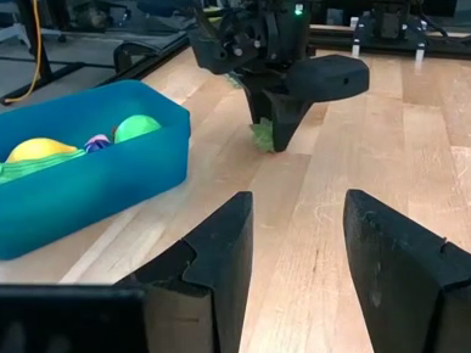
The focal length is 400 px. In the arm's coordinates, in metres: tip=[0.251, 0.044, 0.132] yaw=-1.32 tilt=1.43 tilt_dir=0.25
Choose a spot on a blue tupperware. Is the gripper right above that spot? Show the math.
Blue tupperware: at (27, 212)
Spot straight below the gripper: below the picture
Offset right in the picture ≈ -0.175 m
Offset up in the picture ≈ 0.136 m
Picture right, in the arm's axes = (cos(yaw), sin(yaw)) = (cos(-1.32), sin(-1.32)) = (0.248, -0.969)
Picture up, in the arm's axes = (-sin(yaw), cos(yaw)) = (0.969, 0.248)
Move = offset right × picture right + offset up × picture up = -0.175 × (0.248, -0.969) + 0.136 × (0.969, 0.248) = (0.088, 0.203) m
Goal = tip + move = (0.251, 0.044) + (0.088, 0.203) = (0.339, 0.247) m
Distance to move = √(0.088² + 0.203²) = 0.221 m
Lined up (within 0.02 m)? 0.221 ≥ 0.02, so no
